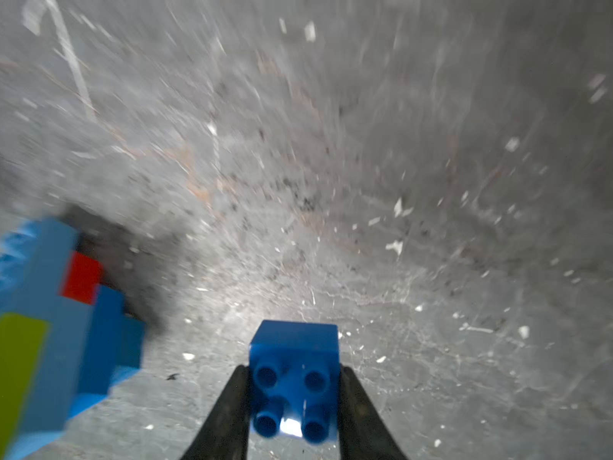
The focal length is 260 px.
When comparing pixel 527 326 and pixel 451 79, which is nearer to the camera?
pixel 451 79

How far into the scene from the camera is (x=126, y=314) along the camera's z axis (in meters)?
0.183

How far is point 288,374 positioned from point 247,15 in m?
0.175

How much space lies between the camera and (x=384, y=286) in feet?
0.597

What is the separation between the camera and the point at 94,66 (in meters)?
0.152

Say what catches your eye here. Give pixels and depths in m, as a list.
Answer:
- dark blue brick (294, 346): 0.086 m

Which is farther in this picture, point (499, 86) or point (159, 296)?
point (159, 296)

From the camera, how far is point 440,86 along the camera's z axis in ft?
0.518

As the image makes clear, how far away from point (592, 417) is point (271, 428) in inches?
10.60

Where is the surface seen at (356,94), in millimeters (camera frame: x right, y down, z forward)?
(30, -76, 158)

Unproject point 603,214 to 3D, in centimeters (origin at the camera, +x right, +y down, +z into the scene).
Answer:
(19.3, -0.9, 17.4)

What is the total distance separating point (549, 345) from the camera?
193 mm

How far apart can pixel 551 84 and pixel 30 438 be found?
31.7cm

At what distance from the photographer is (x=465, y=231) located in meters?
0.175

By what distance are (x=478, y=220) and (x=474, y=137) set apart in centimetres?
5.0

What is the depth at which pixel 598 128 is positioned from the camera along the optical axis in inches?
6.46

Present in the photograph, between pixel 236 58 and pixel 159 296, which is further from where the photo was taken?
pixel 159 296

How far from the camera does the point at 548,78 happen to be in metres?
0.158
